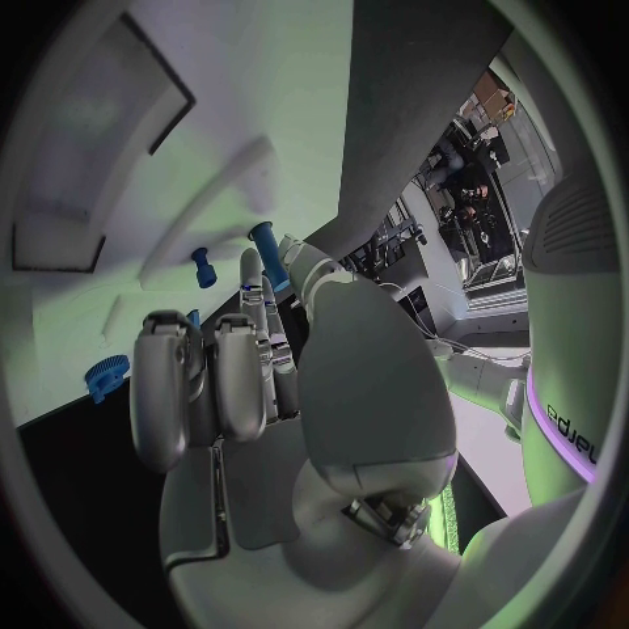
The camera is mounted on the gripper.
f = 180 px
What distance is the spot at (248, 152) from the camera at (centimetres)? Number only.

7.0

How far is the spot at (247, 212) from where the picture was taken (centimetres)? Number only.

10.6

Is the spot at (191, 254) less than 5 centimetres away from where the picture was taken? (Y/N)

N

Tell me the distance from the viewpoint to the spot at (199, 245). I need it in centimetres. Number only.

9.9

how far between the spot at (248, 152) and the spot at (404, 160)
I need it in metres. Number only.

0.209

